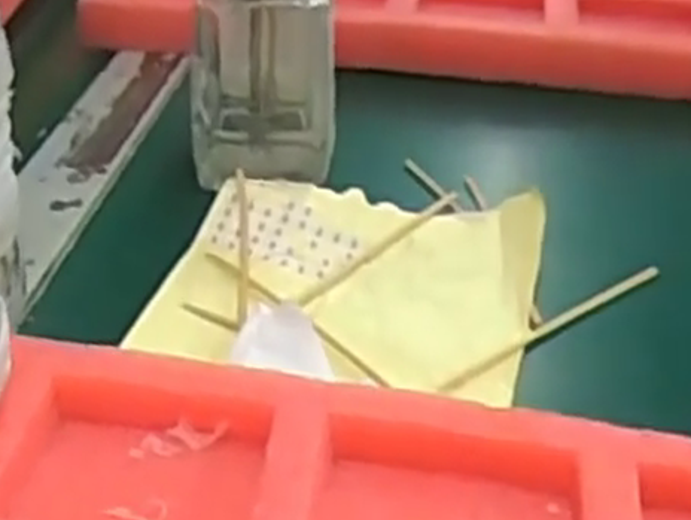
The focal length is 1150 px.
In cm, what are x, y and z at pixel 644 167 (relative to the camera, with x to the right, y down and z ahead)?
(13.9, -4.4, 56.1)

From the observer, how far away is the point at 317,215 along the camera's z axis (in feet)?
1.44

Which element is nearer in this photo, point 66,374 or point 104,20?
point 66,374

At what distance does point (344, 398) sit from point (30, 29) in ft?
1.36

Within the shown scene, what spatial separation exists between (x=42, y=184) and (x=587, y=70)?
266 mm

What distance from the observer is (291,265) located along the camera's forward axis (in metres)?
0.42

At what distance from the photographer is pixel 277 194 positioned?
44.4 cm

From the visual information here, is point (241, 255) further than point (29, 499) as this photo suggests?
Yes

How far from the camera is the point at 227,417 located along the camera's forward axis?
0.32 m

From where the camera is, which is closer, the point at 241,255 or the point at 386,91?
the point at 241,255

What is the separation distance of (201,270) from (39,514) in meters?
0.14

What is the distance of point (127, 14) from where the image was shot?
0.58 meters

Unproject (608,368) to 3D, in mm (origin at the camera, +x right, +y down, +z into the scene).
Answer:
(131, 54, 607)

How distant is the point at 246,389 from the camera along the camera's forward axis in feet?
1.06

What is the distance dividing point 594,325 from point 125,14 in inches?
11.30

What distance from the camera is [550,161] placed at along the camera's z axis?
1.844 ft

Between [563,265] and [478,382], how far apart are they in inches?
8.78

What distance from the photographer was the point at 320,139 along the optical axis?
492mm

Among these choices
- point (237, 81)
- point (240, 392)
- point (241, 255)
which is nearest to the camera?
point (240, 392)

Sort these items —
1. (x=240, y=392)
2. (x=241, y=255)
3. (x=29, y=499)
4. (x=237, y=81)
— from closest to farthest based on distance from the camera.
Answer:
1. (x=29, y=499)
2. (x=240, y=392)
3. (x=241, y=255)
4. (x=237, y=81)

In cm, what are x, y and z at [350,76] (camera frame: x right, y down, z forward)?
(0.3, -9.2, 57.8)

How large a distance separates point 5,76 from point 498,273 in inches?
7.58

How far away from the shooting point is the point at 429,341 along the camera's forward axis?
0.40m
